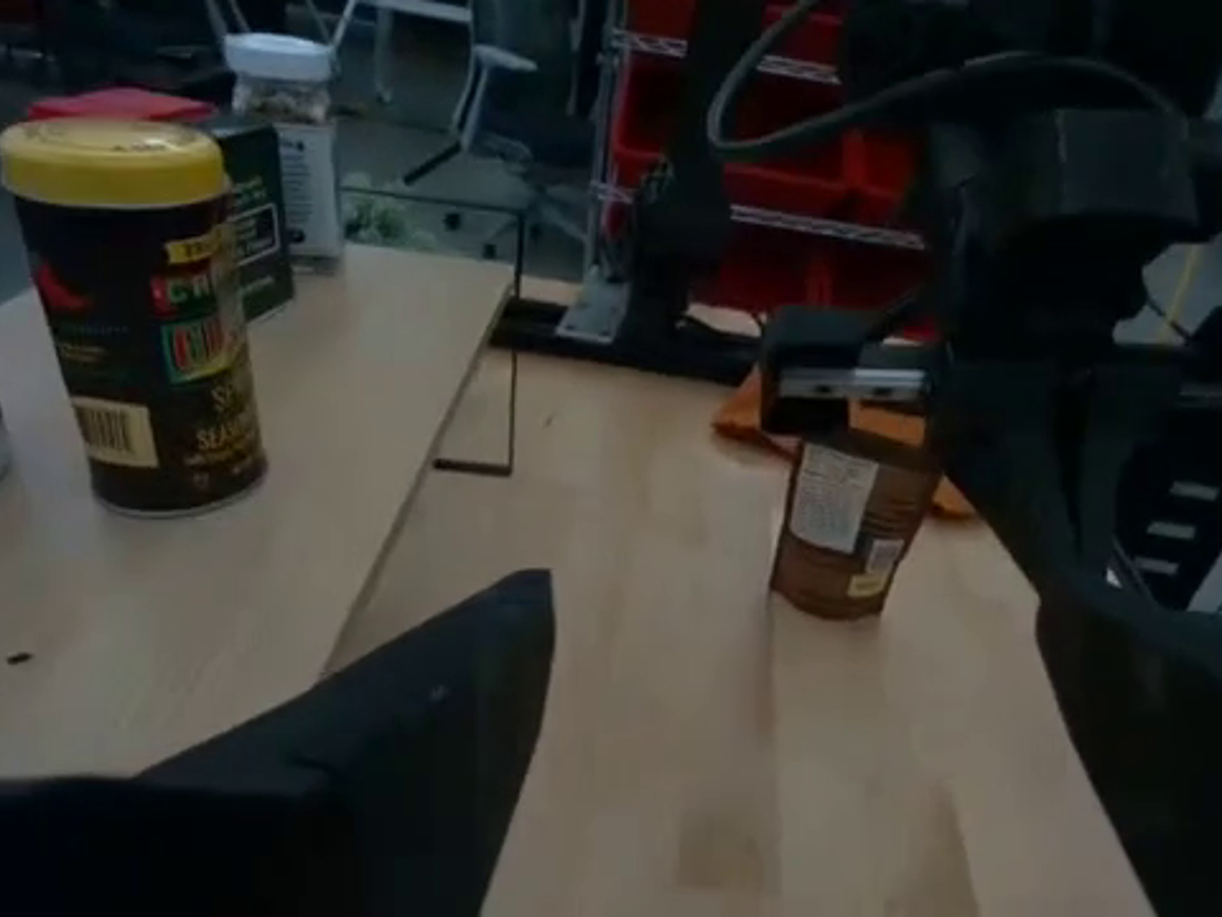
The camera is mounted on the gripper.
<question>Dragging the mouse pointer from the brown pouch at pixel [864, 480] to the seasoning jar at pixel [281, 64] in this image, which way would it move, left or right?</question>
<answer>Left</answer>
<question>Which direction, left or right in the image, do you nudge the seasoning jar to move it farther from the brown pouch?</question>
<answer>Left</answer>
